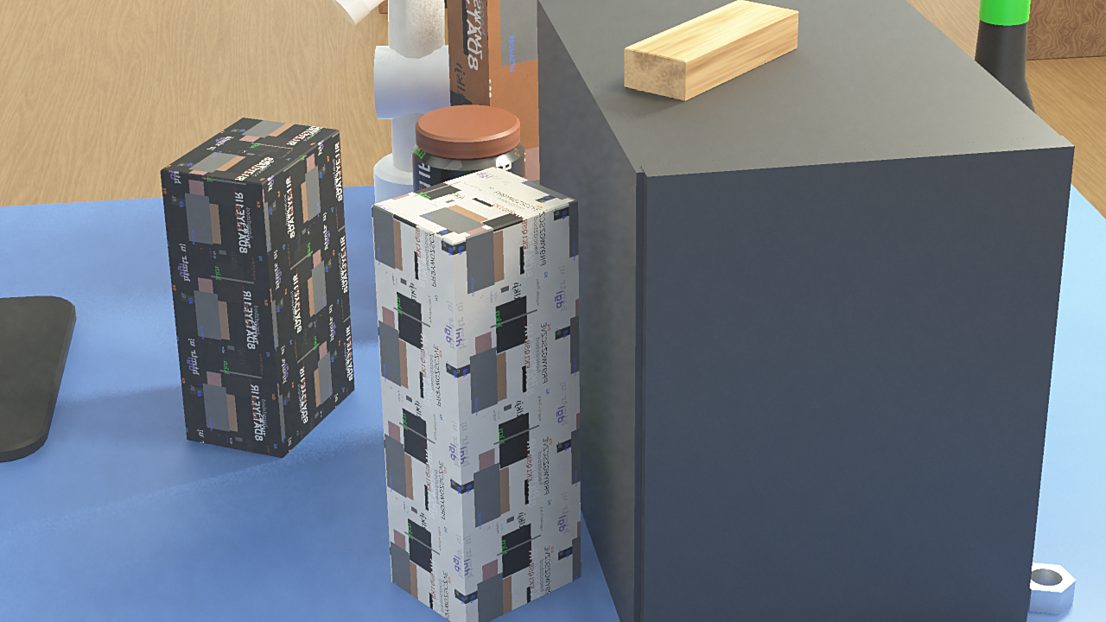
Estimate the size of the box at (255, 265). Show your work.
Real size ~ 19.9 cm
Edge pixels: (247, 118), (267, 454)
Size in the image = sqrt((267 - 247)**2 + (454 - 118)**2) = 337 px
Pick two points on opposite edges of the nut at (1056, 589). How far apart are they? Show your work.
Real size ~ 2.2 cm
Edge pixels: (1030, 587), (1073, 591)
Size in the image = sqrt((1073 - 1030)**2 + (591 - 587)**2) = 43 px
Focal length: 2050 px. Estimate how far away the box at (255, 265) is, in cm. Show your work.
Depth = focal length * real size / size in the image = 2050 * 19.9 / 337 = 121.1 cm
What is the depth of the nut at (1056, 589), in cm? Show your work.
Depth = focal length * real size / size in the image = 2050 * 2.2 / 43 = 104.9 cm
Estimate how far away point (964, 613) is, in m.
1.021
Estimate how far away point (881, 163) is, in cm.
91.0
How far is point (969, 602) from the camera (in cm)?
101.8
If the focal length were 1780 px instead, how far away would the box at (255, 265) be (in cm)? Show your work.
Depth = focal length * real size / size in the image = 1780 * 19.9 / 337 = 105.1 cm
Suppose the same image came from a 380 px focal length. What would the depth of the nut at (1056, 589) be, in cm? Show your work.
Depth = focal length * real size / size in the image = 380 * 2.2 / 43 = 19.4 cm
